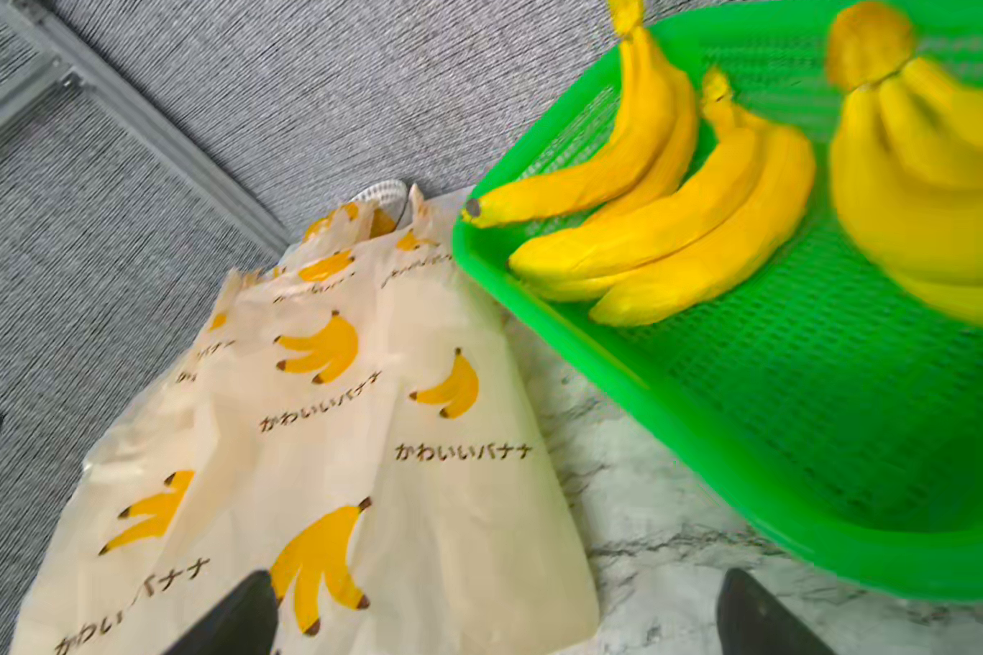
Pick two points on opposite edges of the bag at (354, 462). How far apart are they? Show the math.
Physical size ≈ 34.7 cm
Endpoints: (36, 577), (526, 400)
Apparent size = √((526 - 36)² + (577 - 400)²) = 521 px
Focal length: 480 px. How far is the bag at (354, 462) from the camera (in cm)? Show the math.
Depth = focal length × physical size / apparent size = 480 × 34.7 / 521 = 32.0 cm
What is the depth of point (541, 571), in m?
0.268
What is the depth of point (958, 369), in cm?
23.8
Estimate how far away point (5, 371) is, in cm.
65.2
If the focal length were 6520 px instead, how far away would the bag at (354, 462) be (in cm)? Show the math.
Depth = focal length × physical size / apparent size = 6520 × 34.7 / 521 = 434.2 cm
